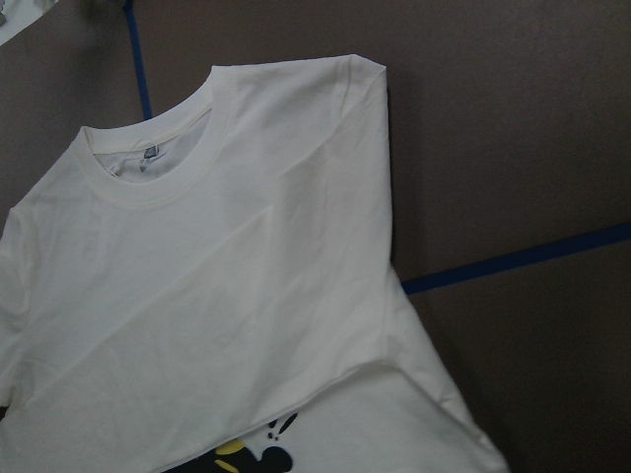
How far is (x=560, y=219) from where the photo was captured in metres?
0.290

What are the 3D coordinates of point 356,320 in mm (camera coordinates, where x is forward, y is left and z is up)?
(330, -29, -62)

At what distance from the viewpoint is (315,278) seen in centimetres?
34.8

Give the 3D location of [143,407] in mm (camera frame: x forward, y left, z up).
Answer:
(410, 156, -155)

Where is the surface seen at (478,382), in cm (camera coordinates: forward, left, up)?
(30.1, -10.7, -9.8)

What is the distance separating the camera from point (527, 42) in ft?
1.004

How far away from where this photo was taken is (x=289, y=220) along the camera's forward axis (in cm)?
36.7

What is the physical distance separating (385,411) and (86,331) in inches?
11.99

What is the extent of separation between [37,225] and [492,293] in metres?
0.461

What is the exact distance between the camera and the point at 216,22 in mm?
417

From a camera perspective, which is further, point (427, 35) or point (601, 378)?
point (427, 35)

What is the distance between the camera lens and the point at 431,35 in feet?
1.095

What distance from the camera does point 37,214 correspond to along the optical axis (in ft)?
1.618

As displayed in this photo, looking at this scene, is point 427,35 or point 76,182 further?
point 76,182

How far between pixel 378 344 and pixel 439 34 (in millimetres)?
228

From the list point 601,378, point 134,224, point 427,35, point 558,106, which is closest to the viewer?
point 601,378

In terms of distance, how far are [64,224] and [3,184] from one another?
0.120 metres

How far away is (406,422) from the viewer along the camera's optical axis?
31.3 centimetres

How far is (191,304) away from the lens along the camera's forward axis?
39.8 cm

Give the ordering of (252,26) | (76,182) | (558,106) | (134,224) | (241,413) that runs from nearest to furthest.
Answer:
(558,106)
(241,413)
(252,26)
(134,224)
(76,182)

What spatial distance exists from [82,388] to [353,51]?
400 millimetres

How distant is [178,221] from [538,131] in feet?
0.981
